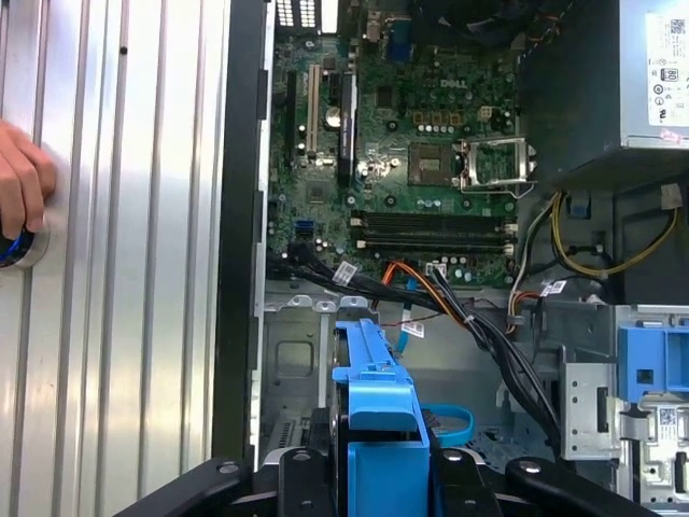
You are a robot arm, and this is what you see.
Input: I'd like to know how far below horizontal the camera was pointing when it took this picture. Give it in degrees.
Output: 85
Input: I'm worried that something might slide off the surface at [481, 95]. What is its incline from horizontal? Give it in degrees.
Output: 1
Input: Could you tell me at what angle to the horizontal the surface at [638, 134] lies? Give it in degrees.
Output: 3
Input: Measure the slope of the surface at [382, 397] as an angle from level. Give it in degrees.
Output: 52
